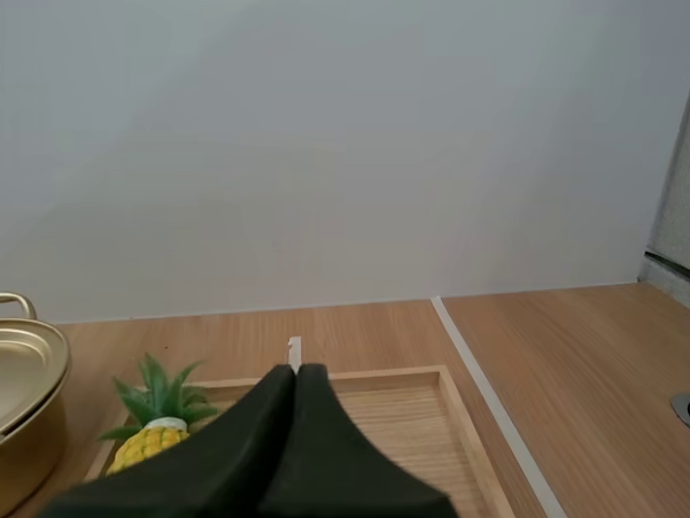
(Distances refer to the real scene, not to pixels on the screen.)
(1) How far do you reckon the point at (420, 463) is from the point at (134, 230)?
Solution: ~35.6 centimeters
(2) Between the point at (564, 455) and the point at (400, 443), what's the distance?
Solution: Just about 11.9 centimeters.
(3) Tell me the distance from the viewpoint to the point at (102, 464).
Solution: 29.1 centimeters.
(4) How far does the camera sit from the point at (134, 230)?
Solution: The depth is 46.2 centimeters.
